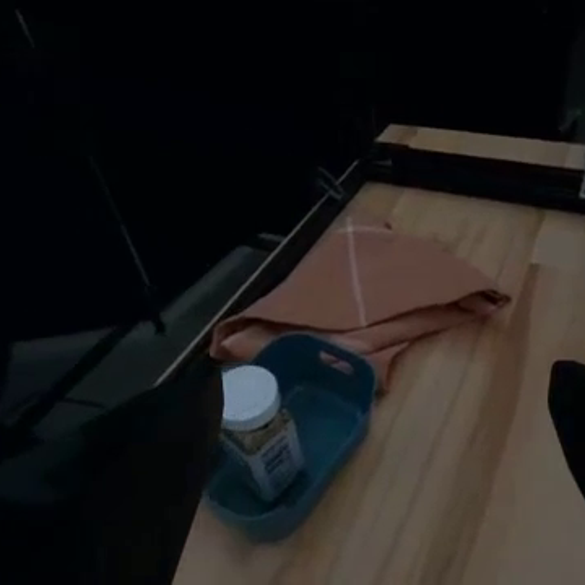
### How far forward, along the gripper's axis, is the blue tray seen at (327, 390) from the tips of the jaws? In m, please.
0.312

### What's the fingertip-to-target distance if the target is the lid seen at (247, 381)? In m, please.
0.254

### What left-right and up-down translation of the end effector aligns it with the blue tray, leaving depth alone? In m, please. Positive means right and down.
-0.025, 0.181

